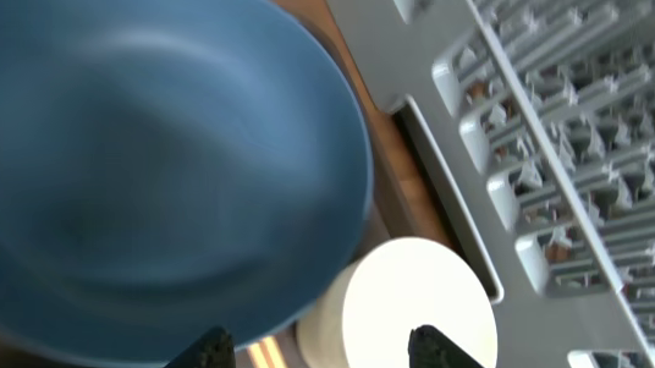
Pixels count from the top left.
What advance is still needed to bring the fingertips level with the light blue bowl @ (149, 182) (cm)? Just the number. 12.6
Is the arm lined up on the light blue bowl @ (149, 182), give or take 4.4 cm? no
